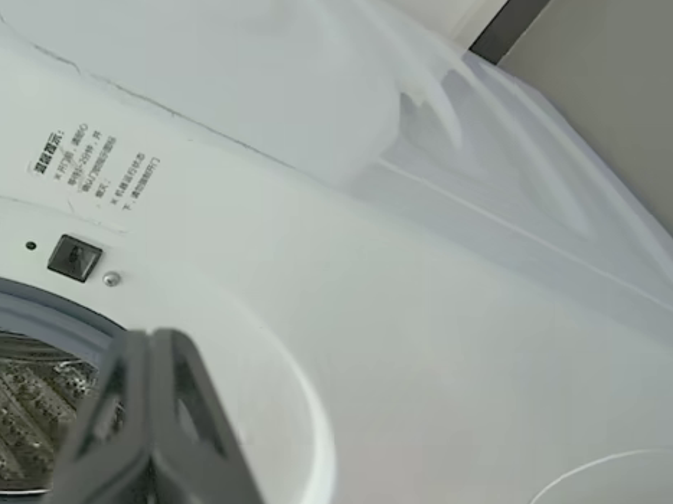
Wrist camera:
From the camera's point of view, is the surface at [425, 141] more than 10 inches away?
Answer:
yes
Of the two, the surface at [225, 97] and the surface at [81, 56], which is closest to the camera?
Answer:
surface at [81, 56]
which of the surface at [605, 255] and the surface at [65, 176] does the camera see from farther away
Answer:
surface at [605, 255]
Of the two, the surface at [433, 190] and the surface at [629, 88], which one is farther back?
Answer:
surface at [629, 88]
